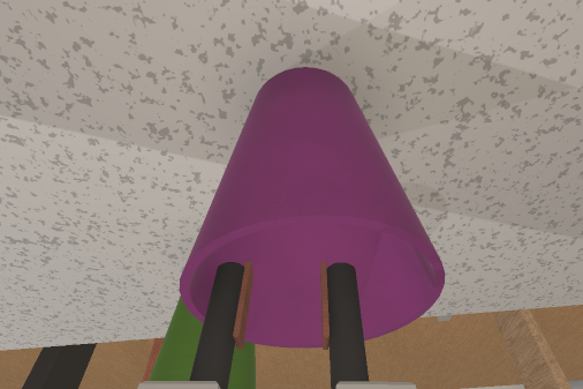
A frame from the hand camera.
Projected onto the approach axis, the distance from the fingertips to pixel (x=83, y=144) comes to 93 mm.
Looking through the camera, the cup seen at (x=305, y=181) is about 92 mm away.
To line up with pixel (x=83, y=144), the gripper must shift left.
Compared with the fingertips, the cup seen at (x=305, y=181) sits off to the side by 7 mm to the right.
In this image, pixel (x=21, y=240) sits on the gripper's left.
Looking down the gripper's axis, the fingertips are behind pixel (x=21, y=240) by 93 mm.
